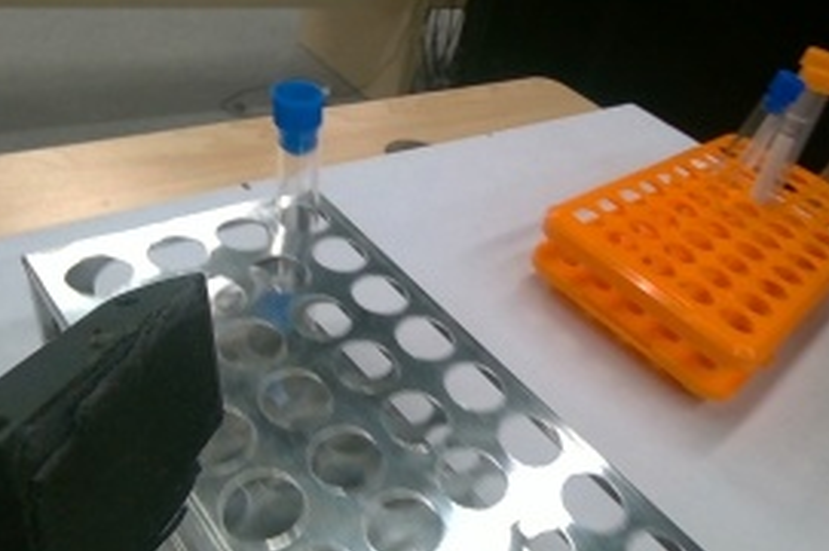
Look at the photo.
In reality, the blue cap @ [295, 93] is 1.5 cm wide.
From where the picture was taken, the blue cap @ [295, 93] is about 20.9 cm away.
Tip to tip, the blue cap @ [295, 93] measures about 2.2 cm.
